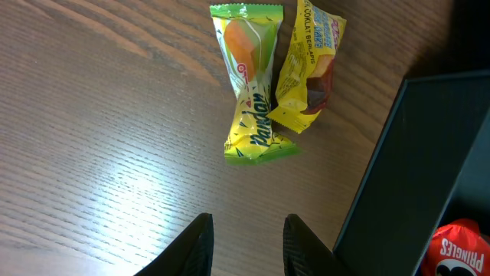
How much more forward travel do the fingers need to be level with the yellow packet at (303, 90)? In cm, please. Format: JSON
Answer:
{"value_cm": 11.1}
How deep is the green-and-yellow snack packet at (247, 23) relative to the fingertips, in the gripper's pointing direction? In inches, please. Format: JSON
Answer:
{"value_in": 5.3}
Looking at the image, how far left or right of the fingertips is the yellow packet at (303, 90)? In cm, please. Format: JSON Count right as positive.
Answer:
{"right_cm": 4.3}
